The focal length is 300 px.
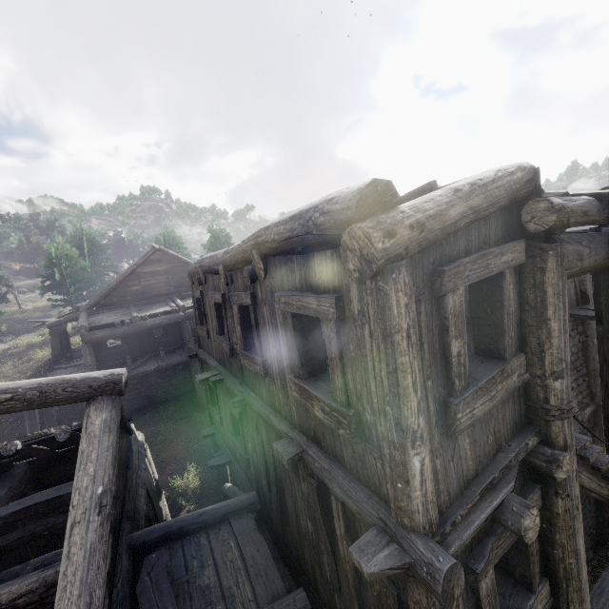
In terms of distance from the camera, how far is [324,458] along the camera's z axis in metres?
3.69

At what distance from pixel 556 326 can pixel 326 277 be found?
257 cm

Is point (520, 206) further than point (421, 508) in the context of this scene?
Yes

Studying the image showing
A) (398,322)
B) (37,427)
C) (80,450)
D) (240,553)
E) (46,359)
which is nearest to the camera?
(398,322)

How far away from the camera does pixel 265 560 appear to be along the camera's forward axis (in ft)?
16.0

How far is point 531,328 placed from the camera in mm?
3367

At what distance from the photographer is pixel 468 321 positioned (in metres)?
6.16

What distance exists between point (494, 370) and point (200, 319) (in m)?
8.49

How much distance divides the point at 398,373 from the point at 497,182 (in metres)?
2.10

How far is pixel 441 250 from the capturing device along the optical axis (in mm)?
2691

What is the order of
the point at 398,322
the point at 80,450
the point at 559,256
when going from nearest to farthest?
the point at 398,322
the point at 559,256
the point at 80,450

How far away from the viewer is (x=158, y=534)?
5254mm

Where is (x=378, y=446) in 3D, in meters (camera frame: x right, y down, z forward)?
(0.67, 1.29, 2.76)

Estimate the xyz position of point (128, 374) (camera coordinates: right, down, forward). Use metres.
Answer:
(-8.64, 3.44, 14.99)

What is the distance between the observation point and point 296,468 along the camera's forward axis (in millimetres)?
4570

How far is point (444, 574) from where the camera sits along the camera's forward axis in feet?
7.36

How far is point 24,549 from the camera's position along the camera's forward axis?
324 inches

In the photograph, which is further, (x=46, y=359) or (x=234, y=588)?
(x=46, y=359)

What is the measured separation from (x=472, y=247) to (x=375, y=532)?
2763 millimetres

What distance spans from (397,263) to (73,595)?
4423mm

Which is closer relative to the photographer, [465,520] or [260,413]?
[465,520]

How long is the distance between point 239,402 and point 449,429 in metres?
4.25

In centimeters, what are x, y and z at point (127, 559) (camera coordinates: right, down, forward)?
(-274, 397, 473)
